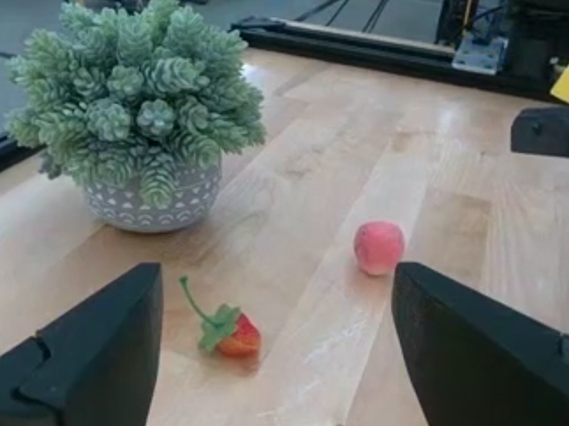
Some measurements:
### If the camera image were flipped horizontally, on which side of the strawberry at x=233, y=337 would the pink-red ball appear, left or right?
Left

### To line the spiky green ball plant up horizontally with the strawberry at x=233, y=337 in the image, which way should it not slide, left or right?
Left

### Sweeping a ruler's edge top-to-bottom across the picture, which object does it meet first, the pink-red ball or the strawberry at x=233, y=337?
The pink-red ball

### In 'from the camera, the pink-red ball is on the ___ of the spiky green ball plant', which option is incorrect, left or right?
Left

